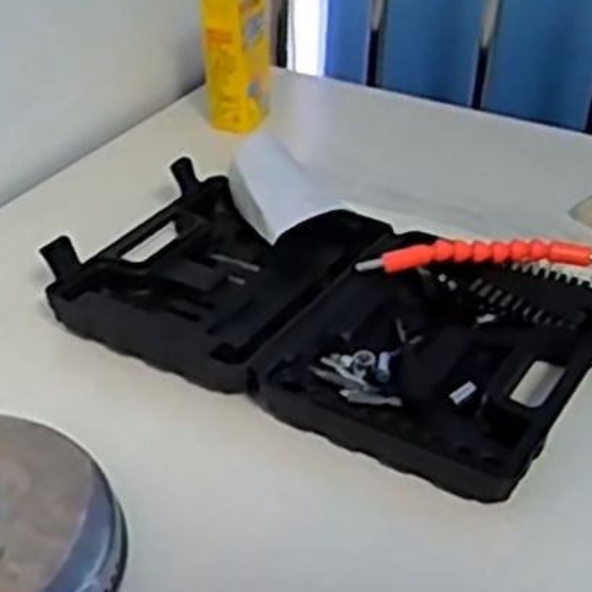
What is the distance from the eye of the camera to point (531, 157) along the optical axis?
3.125 ft

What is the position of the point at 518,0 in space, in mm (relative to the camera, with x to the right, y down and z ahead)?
(232, -308, 1096)

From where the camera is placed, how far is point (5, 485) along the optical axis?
0.521 metres

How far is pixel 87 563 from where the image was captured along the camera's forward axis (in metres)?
0.493

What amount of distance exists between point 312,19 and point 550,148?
1.447 ft

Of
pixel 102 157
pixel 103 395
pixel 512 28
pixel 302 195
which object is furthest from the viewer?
pixel 512 28

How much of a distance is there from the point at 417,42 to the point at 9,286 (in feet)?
2.059

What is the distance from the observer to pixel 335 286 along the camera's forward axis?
70.8 centimetres

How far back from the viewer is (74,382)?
25.87 inches

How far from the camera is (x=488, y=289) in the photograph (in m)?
0.689

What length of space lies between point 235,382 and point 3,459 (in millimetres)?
152

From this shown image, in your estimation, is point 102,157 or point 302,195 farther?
point 102,157

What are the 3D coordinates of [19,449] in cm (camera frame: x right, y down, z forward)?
(-15.5, 8.6, 54.8)

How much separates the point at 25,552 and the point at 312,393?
0.201 metres

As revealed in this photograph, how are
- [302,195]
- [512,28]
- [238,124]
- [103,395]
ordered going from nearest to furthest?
[103,395] → [302,195] → [238,124] → [512,28]

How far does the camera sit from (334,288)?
708 millimetres

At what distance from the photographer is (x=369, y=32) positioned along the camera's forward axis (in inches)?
46.39

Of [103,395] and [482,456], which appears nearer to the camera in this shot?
[482,456]

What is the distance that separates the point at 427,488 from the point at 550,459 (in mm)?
78

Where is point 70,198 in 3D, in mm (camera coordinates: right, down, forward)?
(-189, -81, 832)

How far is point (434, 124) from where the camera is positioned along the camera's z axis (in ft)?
3.325

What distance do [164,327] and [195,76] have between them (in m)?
0.492
